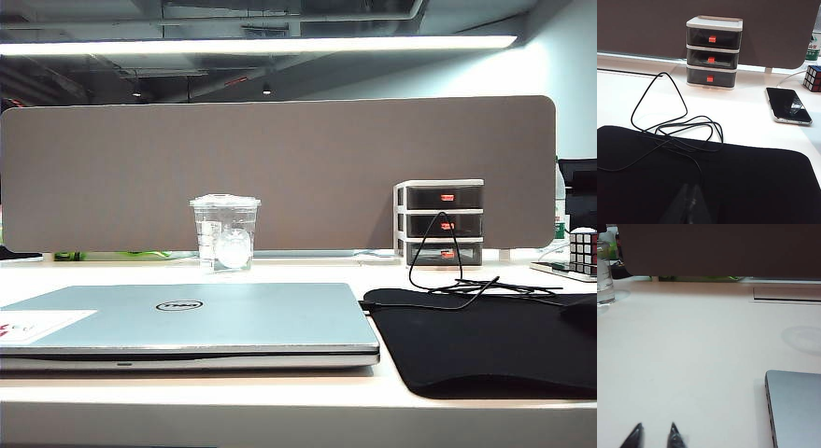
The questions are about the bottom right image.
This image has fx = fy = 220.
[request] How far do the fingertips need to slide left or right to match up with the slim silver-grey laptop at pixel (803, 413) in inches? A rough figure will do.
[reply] 6 right
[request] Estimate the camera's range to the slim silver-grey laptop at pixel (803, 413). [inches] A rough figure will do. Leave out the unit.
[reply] 9
